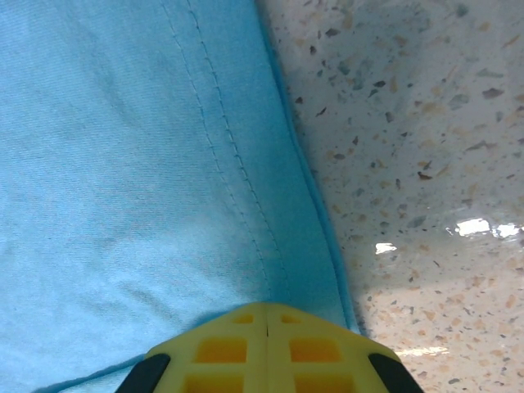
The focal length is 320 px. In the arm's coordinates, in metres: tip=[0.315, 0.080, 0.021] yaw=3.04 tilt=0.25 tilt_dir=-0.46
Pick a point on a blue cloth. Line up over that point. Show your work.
Blue cloth: at (160, 205)
Where the gripper would land: (276, 292)
Error right in the image: about -0.037 m
Error up in the image: about 0.028 m
Image right, in the arm's axes = (cos(yaw), sin(yaw)) = (cos(3.04), sin(3.04)) = (-0.995, 0.101)
Image up, in the arm's axes = (-sin(yaw), cos(yaw)) = (-0.101, -0.995)
Move = error right * image right + error up * image up = -0.037 * (-0.995, 0.101) + 0.028 * (-0.101, -0.995) = (0.034, -0.032) m
Target = tip + move = (0.315, 0.080) + (0.034, -0.032) = (0.349, 0.048) m
Length of the move = sqrt(0.034^2 + (-0.032)^2) = 0.047 m
Lined up before moving (within 0.02 m)? 0.047 >= 0.02, so no
